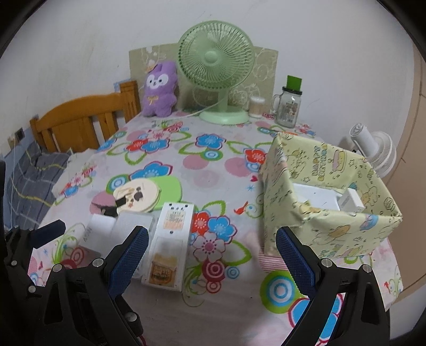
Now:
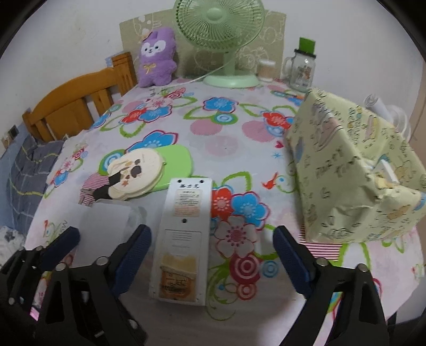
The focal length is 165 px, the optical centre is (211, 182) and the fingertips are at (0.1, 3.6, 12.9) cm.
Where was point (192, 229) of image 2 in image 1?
[176, 238]
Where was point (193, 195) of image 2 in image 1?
[179, 215]
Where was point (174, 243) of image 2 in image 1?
[163, 246]
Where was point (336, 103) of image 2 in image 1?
[301, 144]
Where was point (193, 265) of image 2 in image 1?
[175, 261]
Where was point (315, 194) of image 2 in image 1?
[268, 218]
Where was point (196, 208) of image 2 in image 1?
[180, 224]
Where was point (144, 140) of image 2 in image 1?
[145, 168]
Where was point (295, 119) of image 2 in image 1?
[266, 158]
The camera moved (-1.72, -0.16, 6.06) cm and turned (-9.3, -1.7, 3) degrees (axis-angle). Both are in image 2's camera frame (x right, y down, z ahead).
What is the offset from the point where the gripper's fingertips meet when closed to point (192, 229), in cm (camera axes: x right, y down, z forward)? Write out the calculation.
Match in image 1: (176, 238)
Lens distortion: too large to triangulate
Depth ≈ 13.2 cm
Right of the camera ≈ -1.6 cm
Down from the camera ≈ 3.9 cm
From the fingertips = (right, down, depth) − fingertips = (-1.6, 3.9, 13.2) − (0.1, 3.6, 12.9) = (-1.7, 0.3, 0.3) cm
If I closed now, would that point be between the fingertips? yes
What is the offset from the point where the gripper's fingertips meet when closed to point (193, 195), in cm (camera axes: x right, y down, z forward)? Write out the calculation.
Match in image 1: (179, 215)
Lens distortion: small
With the camera's turn undone = (179, 215) rotated by (9.3, 1.7, -3) degrees = (186, 189)
Disparity in x = 186 − 193 = -7 px, too small to triangulate
Depth ≈ 15.4 cm
Right of the camera = (x − centre x) × depth ÷ focal length = (193 − 211) × 15.4 ÷ 165 = -1.7 cm
Down from the camera = (y − centre y) × depth ÷ focal length = (195 − 182) × 15.4 ÷ 165 = 1.2 cm
From the fingertips = (right, down, depth) − fingertips = (-1.7, 1.2, 15.4) − (0.1, 3.6, 12.9) = (-1.8, -2.4, 2.5) cm
If I closed now, would that point be between the fingertips? no
